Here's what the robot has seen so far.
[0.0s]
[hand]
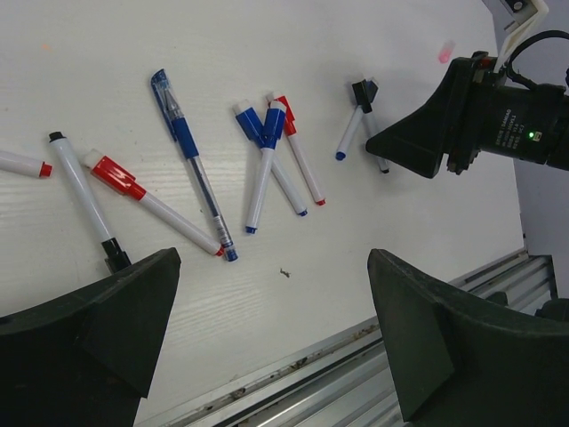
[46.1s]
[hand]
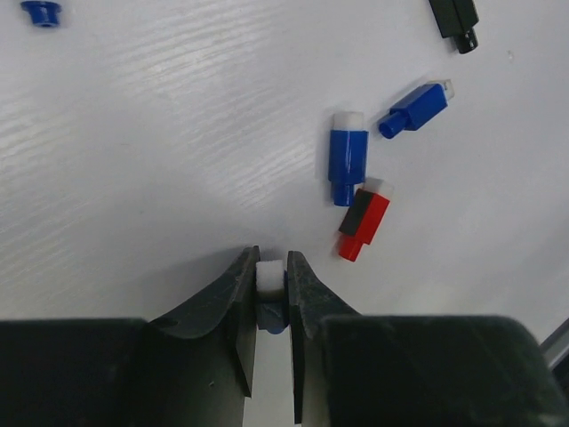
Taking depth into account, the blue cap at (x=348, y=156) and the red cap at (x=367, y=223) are 0.033 meters apart.
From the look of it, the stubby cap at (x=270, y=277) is 0.122 meters from the camera.
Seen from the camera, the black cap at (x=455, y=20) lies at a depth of 0.157 meters.
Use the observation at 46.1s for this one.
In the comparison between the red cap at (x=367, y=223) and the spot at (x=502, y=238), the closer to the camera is the red cap at (x=367, y=223).
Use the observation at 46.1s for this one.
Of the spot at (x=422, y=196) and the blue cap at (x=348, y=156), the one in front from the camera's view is the blue cap at (x=348, y=156).
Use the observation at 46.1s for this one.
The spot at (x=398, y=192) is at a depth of 0.179 meters.
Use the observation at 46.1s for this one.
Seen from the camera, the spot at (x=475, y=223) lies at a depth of 0.215 meters.
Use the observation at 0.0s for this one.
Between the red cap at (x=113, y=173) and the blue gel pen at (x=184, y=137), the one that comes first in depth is the red cap.
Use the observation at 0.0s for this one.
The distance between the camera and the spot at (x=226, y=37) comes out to 0.285 meters.
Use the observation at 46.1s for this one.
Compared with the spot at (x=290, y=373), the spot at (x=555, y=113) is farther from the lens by 0.047 meters.
